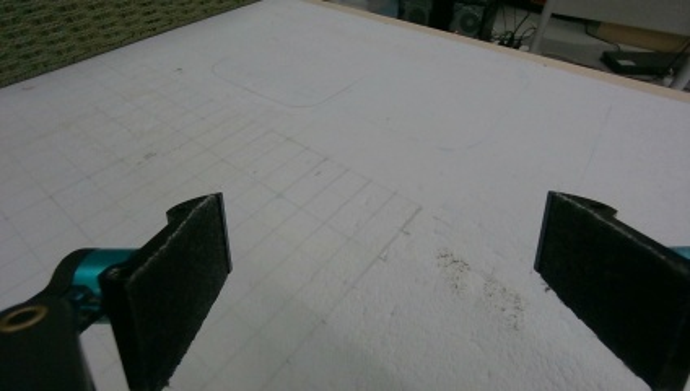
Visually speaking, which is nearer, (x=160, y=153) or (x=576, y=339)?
(x=576, y=339)

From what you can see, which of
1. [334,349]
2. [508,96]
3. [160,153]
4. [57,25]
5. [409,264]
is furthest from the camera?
[57,25]

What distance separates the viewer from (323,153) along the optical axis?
0.261 metres

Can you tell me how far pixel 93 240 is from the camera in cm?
20.5

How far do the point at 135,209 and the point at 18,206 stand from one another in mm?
76

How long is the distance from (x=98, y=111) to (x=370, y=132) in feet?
0.774

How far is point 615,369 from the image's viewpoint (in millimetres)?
154

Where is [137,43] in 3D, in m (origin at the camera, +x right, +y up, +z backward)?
(-0.243, 0.178, -0.412)

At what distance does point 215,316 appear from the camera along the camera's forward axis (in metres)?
0.171

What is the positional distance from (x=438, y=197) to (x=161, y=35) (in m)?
0.402

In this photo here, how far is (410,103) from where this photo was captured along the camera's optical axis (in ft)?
1.025

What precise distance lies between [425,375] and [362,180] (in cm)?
12.8

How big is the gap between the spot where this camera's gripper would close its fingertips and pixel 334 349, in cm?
8.0

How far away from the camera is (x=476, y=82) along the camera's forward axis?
34.2 centimetres

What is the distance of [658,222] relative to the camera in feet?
0.703

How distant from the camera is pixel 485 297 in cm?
17.9

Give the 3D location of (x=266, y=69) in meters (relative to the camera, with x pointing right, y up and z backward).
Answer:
(-0.081, 0.129, -0.362)

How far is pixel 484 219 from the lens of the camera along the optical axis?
0.709 feet

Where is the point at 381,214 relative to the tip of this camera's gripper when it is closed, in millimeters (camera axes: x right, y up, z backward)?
(14, -5, -106)

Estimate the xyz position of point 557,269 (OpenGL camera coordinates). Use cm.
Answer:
(5.5, -1.9, -9.1)

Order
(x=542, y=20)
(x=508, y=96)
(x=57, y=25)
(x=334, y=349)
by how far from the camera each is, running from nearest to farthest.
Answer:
(x=334, y=349)
(x=508, y=96)
(x=57, y=25)
(x=542, y=20)

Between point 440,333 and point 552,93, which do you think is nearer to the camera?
point 440,333

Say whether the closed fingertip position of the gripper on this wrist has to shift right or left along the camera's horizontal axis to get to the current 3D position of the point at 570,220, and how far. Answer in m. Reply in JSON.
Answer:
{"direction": "right", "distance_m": 0.046}

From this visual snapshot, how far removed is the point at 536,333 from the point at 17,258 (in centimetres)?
27.6

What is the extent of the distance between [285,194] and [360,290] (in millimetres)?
84

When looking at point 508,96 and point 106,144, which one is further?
point 508,96

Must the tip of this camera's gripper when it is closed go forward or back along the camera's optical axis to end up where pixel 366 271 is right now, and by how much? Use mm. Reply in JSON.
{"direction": "forward", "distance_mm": 77}
